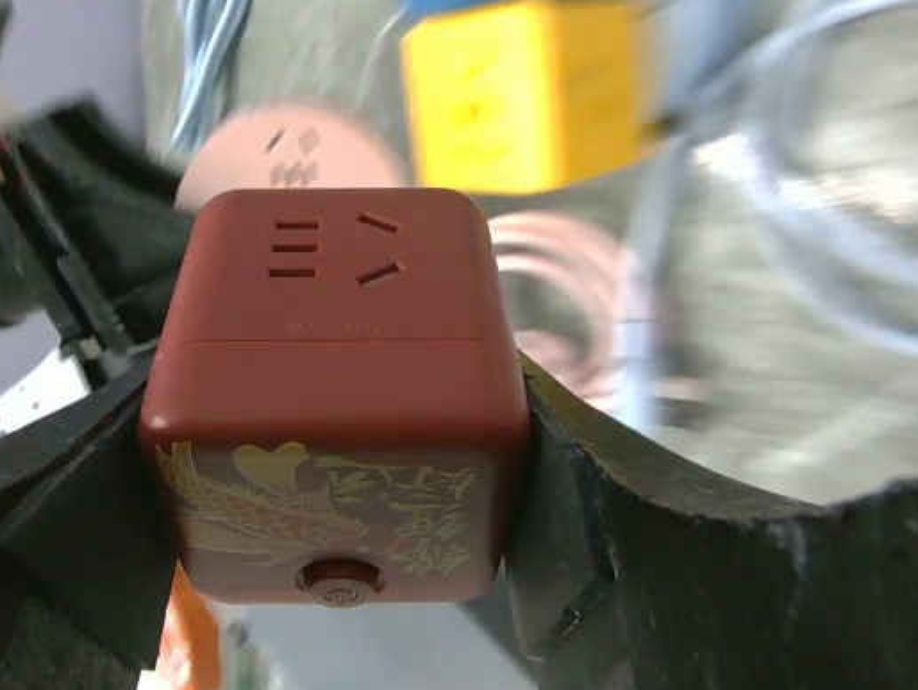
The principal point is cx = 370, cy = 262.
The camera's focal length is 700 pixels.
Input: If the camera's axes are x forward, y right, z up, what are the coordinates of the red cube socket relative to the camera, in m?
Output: (0.093, -0.004, -0.020)
